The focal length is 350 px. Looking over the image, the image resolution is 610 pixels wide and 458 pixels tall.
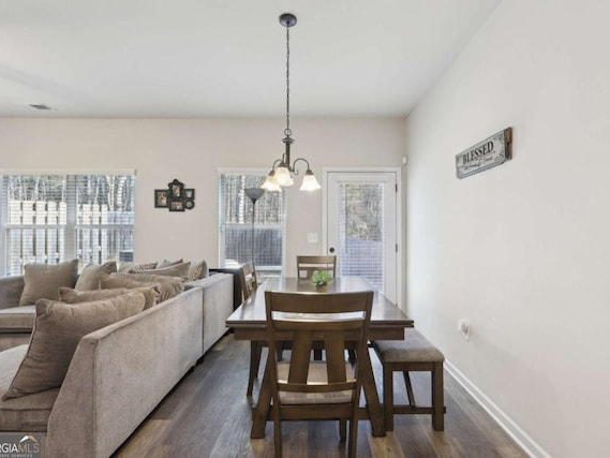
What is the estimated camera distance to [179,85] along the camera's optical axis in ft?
12.0

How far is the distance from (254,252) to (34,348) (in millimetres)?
3166

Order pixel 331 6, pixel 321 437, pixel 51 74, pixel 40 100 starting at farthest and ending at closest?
1. pixel 40 100
2. pixel 51 74
3. pixel 331 6
4. pixel 321 437

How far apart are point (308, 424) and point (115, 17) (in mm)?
3066

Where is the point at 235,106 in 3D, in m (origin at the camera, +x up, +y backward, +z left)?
(1.47, -4.26, 0.84)

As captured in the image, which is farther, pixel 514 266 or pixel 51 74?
pixel 51 74

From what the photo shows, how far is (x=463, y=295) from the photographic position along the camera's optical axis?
2.79 metres

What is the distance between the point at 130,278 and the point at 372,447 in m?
2.01

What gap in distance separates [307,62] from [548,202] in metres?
2.28

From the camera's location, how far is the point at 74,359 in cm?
161

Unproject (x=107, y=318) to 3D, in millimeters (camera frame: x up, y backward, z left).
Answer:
(-457, -1832, 1011)

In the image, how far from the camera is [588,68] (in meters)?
1.49

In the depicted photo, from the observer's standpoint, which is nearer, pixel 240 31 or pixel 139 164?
pixel 240 31

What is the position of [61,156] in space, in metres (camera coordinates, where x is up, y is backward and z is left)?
(0.97, -4.75, 3.22)

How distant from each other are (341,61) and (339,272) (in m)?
2.60

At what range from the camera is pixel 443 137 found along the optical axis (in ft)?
10.8

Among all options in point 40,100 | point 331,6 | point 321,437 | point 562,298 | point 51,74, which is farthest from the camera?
point 40,100

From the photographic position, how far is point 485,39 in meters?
2.48

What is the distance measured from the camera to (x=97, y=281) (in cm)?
343

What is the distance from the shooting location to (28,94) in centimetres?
397

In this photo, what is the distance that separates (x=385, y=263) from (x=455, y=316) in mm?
1699

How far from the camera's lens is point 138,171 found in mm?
4740
